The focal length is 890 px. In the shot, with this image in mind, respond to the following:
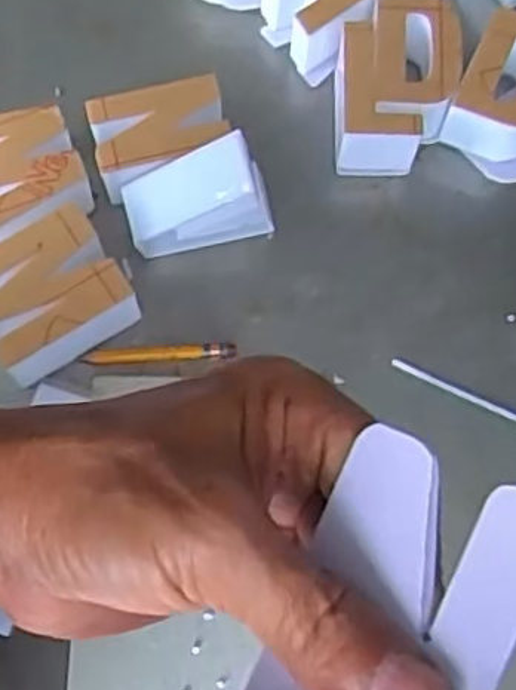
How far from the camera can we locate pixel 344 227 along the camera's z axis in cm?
56.1

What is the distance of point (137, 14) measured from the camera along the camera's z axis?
2.020ft

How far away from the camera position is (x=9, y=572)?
0.717 ft

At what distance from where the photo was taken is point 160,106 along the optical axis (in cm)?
53.5

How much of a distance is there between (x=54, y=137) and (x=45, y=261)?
8.0 centimetres

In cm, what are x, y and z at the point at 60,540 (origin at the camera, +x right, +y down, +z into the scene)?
(-4.5, 4.5, 20.5)

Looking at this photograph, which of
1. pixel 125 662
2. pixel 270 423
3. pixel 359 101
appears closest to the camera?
pixel 270 423

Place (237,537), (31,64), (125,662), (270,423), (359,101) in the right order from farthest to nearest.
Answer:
(31,64)
(359,101)
(125,662)
(270,423)
(237,537)

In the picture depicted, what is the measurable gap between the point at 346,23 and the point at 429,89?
71mm

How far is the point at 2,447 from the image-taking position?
21.5 centimetres

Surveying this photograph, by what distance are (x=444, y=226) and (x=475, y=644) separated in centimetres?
39.7

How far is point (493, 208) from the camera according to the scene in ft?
1.87

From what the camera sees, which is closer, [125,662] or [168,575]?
[168,575]

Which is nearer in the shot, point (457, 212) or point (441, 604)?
point (441, 604)

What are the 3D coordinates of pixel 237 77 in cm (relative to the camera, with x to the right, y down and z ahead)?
(-1.4, -18.5, 60.7)

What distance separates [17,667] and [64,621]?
27.4cm

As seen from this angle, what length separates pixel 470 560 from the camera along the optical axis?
20.7 centimetres

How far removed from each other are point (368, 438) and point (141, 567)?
65mm

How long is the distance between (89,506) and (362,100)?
39.0 centimetres

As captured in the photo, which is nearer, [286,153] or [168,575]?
[168,575]

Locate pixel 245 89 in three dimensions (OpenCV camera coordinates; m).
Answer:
(-0.009, -0.176, 0.603)

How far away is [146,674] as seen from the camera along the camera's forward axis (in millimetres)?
472

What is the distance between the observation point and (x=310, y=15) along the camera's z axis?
1.822 feet
